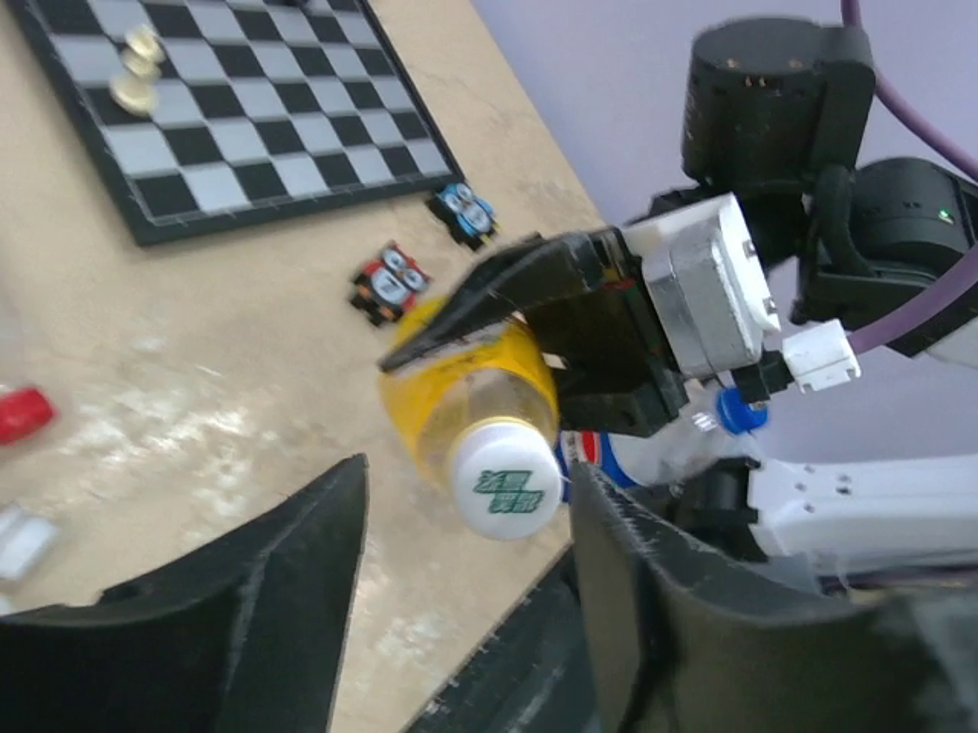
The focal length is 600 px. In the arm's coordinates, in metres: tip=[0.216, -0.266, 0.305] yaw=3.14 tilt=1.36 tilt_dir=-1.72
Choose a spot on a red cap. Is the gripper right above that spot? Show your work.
Red cap: at (25, 408)
Spot straight below the gripper: (208, 587)
Offset right in the picture ≈ -0.112 m
Offset up in the picture ≈ 0.075 m
Picture right, in the arm's axes = (cos(yaw), sin(yaw)) = (cos(3.14), sin(3.14)) = (-1.000, 0.002)
Picture up, in the arm's axes = (-sin(yaw), cos(yaw)) = (-0.002, -1.000)
Move = offset right * picture right + offset up * picture up = -0.112 * (-1.000, 0.002) + 0.075 * (-0.002, -1.000) = (0.112, -0.075) m
New position = tip + move = (0.216, -0.266) + (0.112, -0.075) = (0.328, -0.341) m
Distance to move = sqrt(0.112^2 + (-0.075)^2) = 0.135 m
Lined up (within 0.02 m)? 0.135 >= 0.02, so no
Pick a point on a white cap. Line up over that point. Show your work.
White cap: at (508, 481)
Spot straight below the gripper: (208, 587)
Offset right in the picture ≈ 0.018 m
Offset up in the picture ≈ 0.002 m
Picture right, in the arm's axes = (cos(yaw), sin(yaw)) = (cos(3.14), sin(3.14)) = (-1.000, 0.002)
Picture up, in the arm's axes = (-sin(yaw), cos(yaw)) = (-0.002, -1.000)
Move = offset right * picture right + offset up * picture up = 0.018 * (-1.000, 0.002) + 0.002 * (-0.002, -1.000) = (-0.018, -0.002) m
New position = tip + move = (0.216, -0.266) + (-0.018, -0.002) = (0.198, -0.268) m
Distance to move = sqrt((-0.018)^2 + (-0.002)^2) = 0.018 m
Lined up before moving (within 0.02 m)? 0.018 < 0.02, so yes
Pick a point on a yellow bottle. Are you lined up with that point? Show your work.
Yellow bottle: at (469, 408)
Spot straight below the gripper: (208, 587)
Offset right in the picture ≈ 0.016 m
Offset up in the picture ≈ 0.029 m
Picture right, in the arm's axes = (cos(yaw), sin(yaw)) = (cos(3.14), sin(3.14)) = (-1.000, 0.002)
Picture up, in the arm's axes = (-sin(yaw), cos(yaw)) = (-0.002, -1.000)
Move = offset right * picture right + offset up * picture up = 0.016 * (-1.000, 0.002) + 0.029 * (-0.002, -1.000) = (-0.016, -0.029) m
New position = tip + move = (0.216, -0.266) + (-0.016, -0.029) = (0.200, -0.295) m
Distance to move = sqrt((-0.016)^2 + (-0.029)^2) = 0.033 m
Lined up (within 0.02 m)? 0.033 >= 0.02, so no
